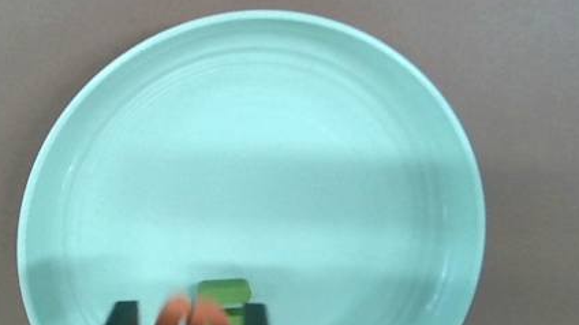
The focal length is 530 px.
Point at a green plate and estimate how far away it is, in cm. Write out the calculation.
Location: (268, 148)
Opposite edges: (27, 310), (467, 140)
Apparent size = √((467 - 27)² + (310 - 140)²) = 472 px
True size ≈ 19.5 cm
Distance from the camera = focal length × true size / apparent size = 530 × 19.5 / 472 = 21.9 cm
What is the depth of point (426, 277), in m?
0.244
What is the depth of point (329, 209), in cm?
24.2
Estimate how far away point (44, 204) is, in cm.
21.3
